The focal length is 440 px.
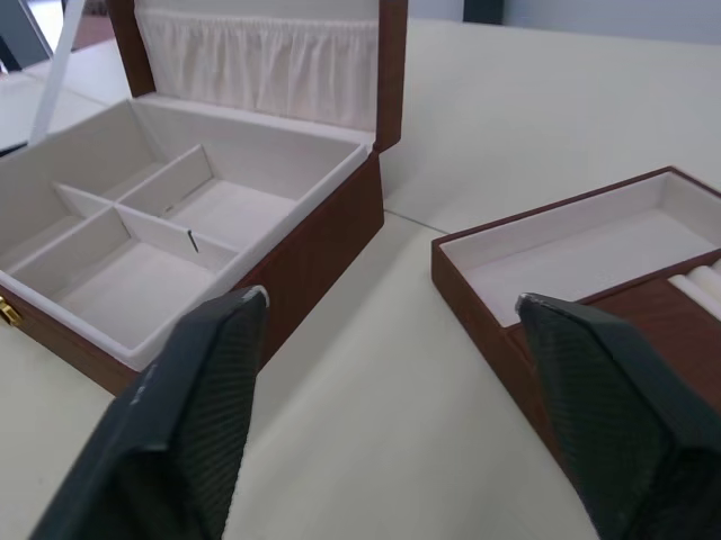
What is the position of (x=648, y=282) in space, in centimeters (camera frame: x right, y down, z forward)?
(13.3, 0.7, 20.0)

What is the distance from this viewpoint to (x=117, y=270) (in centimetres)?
26.9

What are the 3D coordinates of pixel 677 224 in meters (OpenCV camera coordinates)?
(0.192, -0.027, 0.263)

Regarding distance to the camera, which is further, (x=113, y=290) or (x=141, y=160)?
(x=141, y=160)

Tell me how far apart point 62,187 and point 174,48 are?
0.13 metres

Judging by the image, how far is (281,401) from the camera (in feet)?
0.67

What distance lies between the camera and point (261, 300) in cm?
9.8

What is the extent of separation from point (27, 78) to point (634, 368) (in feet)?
2.73

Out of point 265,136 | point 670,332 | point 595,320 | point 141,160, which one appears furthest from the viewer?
point 141,160

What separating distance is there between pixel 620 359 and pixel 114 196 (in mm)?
346

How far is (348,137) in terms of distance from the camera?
25.5 cm

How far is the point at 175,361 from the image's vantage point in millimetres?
65

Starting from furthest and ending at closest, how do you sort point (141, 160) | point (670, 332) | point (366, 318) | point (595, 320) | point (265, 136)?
point (141, 160) > point (265, 136) > point (366, 318) > point (670, 332) > point (595, 320)

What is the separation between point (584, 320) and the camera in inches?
3.08

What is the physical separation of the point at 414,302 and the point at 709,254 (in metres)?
0.14

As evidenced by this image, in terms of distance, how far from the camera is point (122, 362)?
161 mm

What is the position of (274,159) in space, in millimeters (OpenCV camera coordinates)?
(-57, -72, 289)

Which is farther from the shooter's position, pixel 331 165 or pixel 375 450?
pixel 331 165

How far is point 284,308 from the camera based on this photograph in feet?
0.71

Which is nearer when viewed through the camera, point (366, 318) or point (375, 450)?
point (375, 450)

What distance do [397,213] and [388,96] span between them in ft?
0.30

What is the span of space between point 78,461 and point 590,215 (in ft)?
0.89

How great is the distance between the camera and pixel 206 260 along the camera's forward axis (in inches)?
9.89
